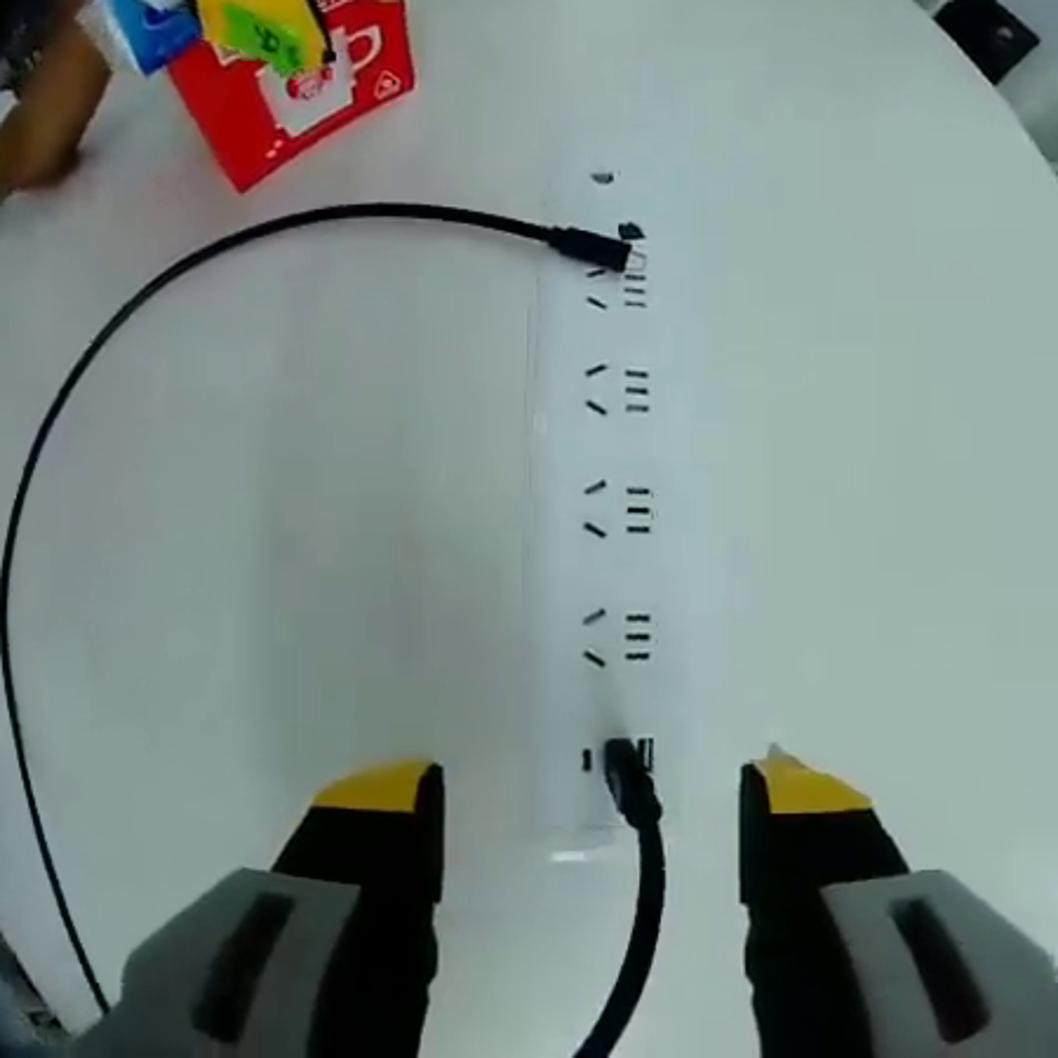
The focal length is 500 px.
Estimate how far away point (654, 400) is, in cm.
17.3
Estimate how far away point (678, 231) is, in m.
0.18
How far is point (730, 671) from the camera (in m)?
0.17
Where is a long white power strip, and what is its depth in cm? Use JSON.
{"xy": [605, 659], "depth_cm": 16.2}
